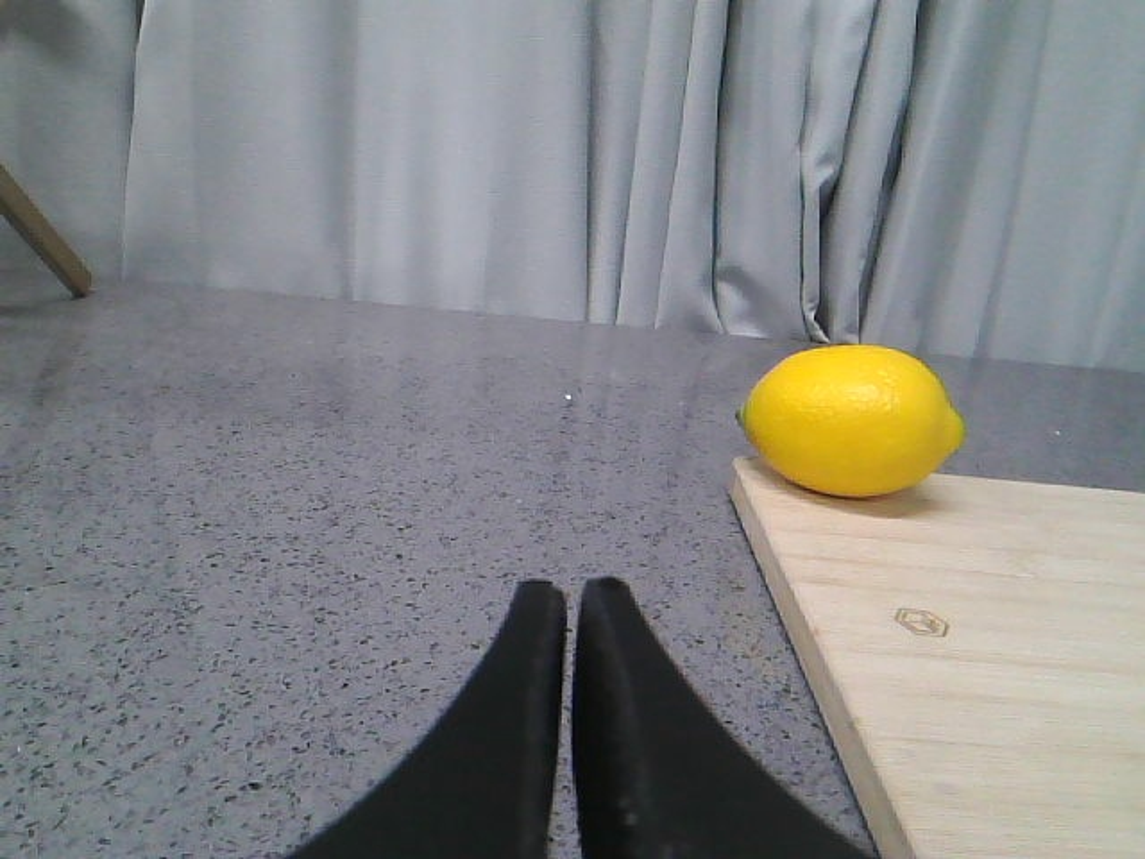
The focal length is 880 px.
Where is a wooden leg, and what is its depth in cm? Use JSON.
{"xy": [18, 206], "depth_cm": 56.3}
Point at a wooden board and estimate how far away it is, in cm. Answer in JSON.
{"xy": [963, 612], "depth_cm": 30.9}
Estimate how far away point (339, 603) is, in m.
0.309
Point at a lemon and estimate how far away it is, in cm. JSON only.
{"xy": [852, 421], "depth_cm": 36.1}
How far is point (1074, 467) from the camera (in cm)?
51.9
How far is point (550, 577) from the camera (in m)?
0.340
